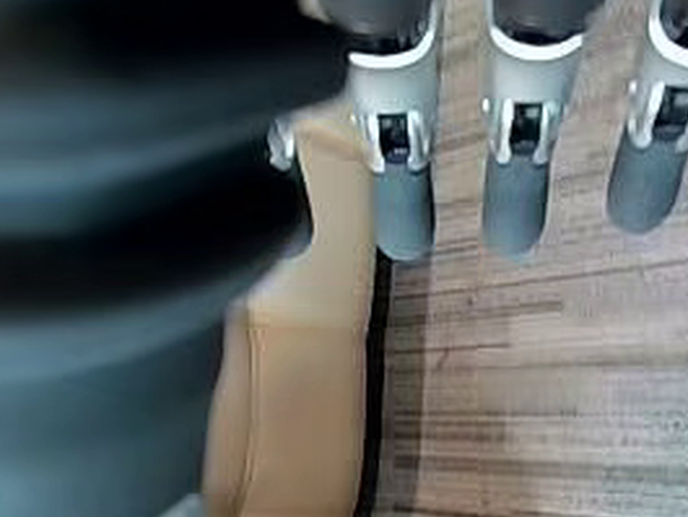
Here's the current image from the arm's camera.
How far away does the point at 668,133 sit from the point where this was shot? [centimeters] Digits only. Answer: 15.7
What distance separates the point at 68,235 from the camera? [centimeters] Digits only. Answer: 6.2
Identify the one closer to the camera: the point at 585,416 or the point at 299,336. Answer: point at 585,416
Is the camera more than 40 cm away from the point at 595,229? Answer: yes
